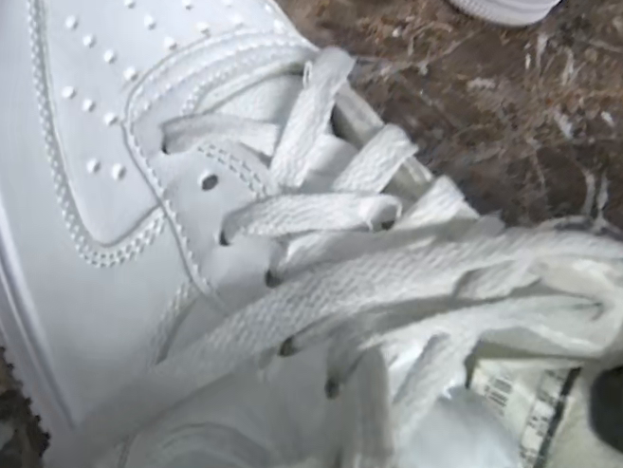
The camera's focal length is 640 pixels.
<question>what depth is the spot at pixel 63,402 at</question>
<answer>Approx. 13.8 centimeters.</answer>
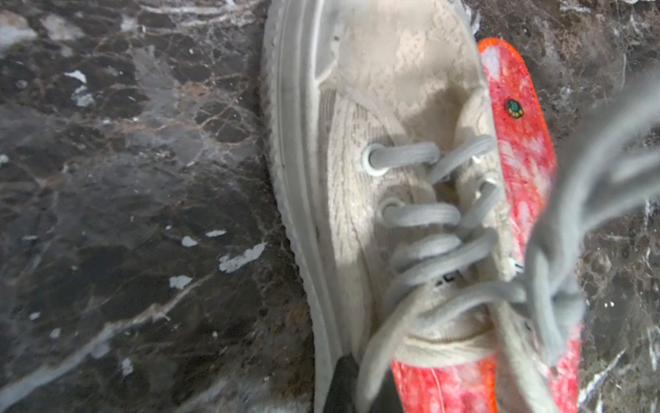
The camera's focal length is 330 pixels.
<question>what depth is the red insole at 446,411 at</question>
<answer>Approx. 10.0 centimeters.</answer>
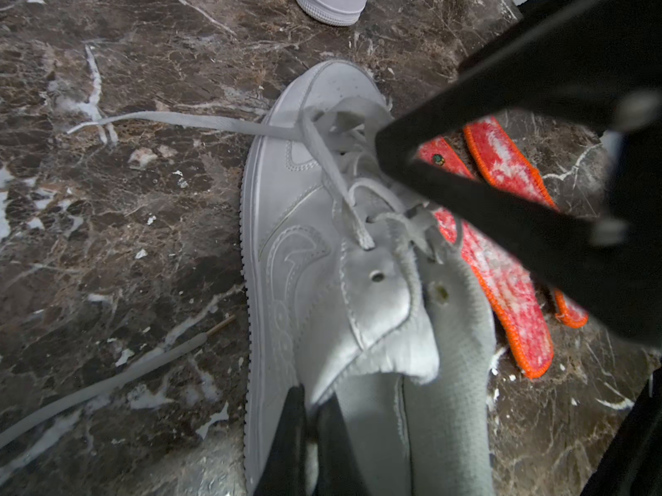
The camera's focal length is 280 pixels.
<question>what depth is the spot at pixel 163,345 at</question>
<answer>Approx. 14.3 centimeters.</answer>
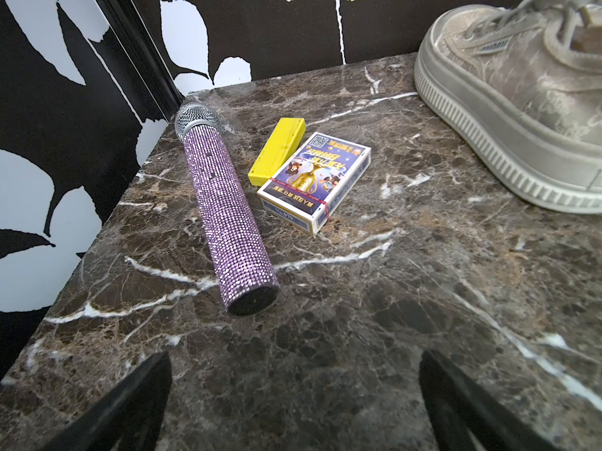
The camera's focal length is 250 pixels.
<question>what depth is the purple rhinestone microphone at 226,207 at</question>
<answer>Approx. 18.4 centimeters.</answer>
